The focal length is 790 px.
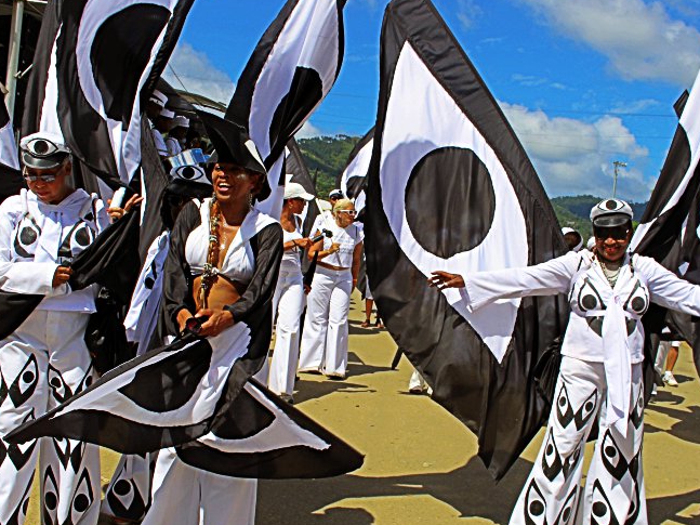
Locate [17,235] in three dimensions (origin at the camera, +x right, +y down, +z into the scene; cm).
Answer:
(-163, -13, 394)

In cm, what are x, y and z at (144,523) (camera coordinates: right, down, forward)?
(-92, 117, 356)

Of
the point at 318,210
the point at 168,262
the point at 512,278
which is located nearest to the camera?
the point at 168,262

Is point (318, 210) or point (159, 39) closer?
point (159, 39)

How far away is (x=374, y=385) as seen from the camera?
8906mm

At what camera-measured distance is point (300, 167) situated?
10.5m

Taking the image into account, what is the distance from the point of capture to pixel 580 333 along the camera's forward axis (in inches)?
166

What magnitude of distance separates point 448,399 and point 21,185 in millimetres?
2797

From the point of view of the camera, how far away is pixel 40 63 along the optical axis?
520cm

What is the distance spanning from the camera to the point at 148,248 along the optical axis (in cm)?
428

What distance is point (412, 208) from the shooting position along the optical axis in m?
5.00

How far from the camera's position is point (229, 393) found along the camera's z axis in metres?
3.50

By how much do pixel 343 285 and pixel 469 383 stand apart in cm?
472

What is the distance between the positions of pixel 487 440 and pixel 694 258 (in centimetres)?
165

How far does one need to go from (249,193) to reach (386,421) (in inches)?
157

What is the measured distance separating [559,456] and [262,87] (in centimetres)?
263

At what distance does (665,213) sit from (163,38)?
10.4ft

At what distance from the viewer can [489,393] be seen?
15.4ft

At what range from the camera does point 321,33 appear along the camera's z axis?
4.64 meters

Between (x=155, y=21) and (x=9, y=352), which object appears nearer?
(x=9, y=352)

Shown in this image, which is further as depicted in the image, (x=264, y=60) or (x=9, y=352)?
(x=264, y=60)

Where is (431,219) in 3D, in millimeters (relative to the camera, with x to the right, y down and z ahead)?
(511, -271, 4989)

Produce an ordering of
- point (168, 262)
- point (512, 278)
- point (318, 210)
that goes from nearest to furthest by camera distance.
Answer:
point (168, 262) < point (512, 278) < point (318, 210)
